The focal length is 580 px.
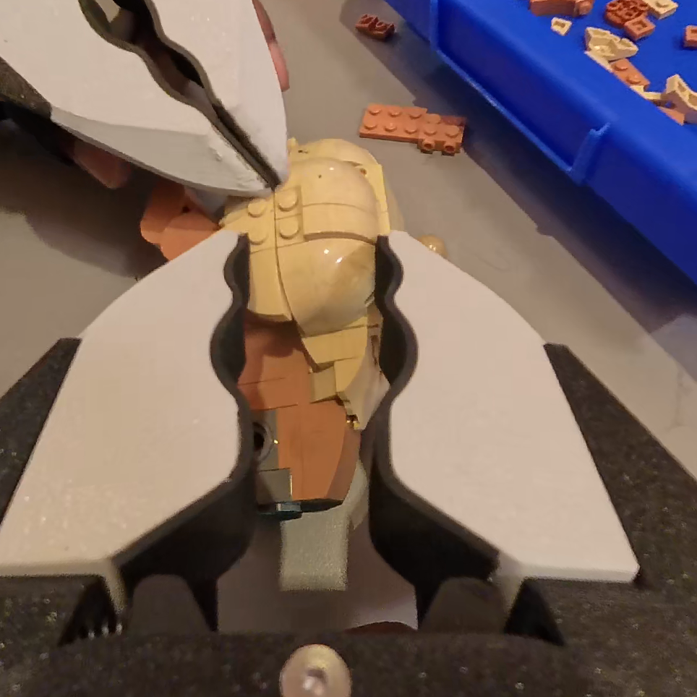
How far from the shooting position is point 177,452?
0.076 metres

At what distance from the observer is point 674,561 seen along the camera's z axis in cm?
6.9

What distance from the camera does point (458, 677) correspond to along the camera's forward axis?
5.5cm

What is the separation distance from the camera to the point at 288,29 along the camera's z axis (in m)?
0.255

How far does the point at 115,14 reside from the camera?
0.530 ft

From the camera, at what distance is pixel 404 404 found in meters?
0.084

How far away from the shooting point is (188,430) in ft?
0.258

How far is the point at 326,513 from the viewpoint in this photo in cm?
16.3
